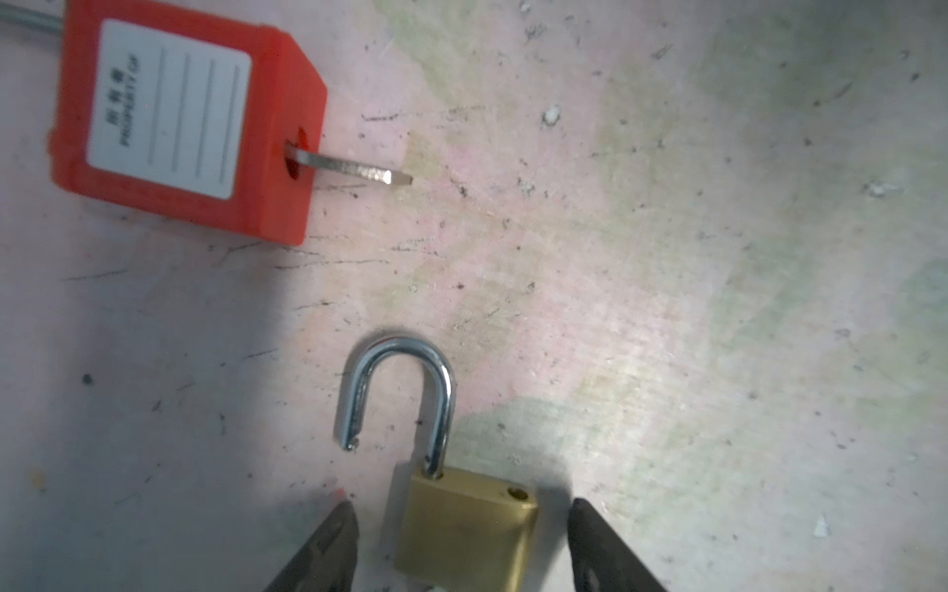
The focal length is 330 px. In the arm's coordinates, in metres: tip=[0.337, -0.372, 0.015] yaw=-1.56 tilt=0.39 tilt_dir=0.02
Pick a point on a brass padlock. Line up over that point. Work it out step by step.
Brass padlock: pixel (467, 528)
Where the gripper would land: (458, 516)
Gap right in the image ≈ 0.002 m
Gap up in the image ≈ 0.001 m
Image right, in the arm's axes = (cos(yaw), sin(yaw)) = (cos(-1.56), sin(-1.56)) = (0.011, -1.000)
Image up, in the arm's axes = (-sin(yaw), cos(yaw)) = (1.000, 0.011)
Move = gap right × image right + gap up × image up = 0.002 × (0.011, -1.000) + 0.001 × (1.000, 0.011) = (0.001, -0.002) m
New position = tip + move = (0.337, -0.372) + (0.001, -0.002) = (0.338, -0.374) m
Distance to move = √(0.001² + (-0.002)²) = 0.002 m
Lined up before moving (within 0.02 m)? 0.002 < 0.02, so yes
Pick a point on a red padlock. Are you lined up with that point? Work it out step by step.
Red padlock: pixel (189, 129)
Where the gripper would land: (458, 516)
Gap right in the image ≈ -0.055 m
Gap up in the image ≈ 0.090 m
Image right, in the arm's axes = (cos(yaw), sin(yaw)) = (cos(-1.56), sin(-1.56)) = (0.011, -1.000)
Image up, in the arm's axes = (-sin(yaw), cos(yaw)) = (1.000, 0.011)
Move = gap right × image right + gap up × image up = -0.055 × (0.011, -1.000) + 0.090 × (1.000, 0.011) = (0.089, 0.056) m
New position = tip + move = (0.337, -0.372) + (0.089, 0.056) = (0.426, -0.316) m
Distance to move = √(0.089² + 0.056²) = 0.105 m
Lined up (within 0.02 m)? 0.105 ≥ 0.02, so no
